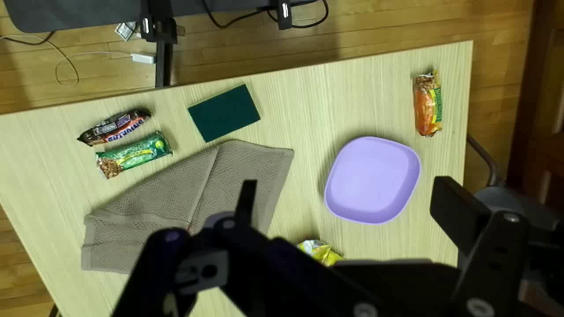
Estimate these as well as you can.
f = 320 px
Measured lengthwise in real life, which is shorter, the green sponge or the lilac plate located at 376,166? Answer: green sponge
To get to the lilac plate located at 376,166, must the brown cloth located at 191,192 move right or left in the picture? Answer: right
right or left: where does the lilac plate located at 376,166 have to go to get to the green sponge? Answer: left
